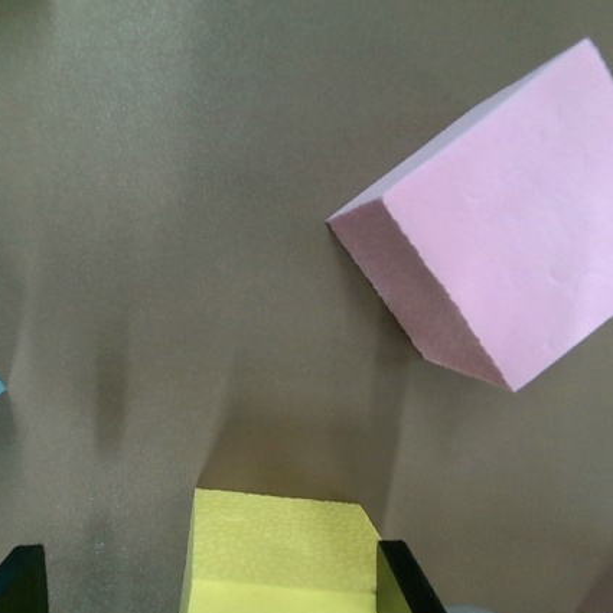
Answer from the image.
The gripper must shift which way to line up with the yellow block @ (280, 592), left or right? Right
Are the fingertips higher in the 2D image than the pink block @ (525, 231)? No
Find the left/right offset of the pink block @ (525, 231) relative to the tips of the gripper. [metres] 0.077 m to the right
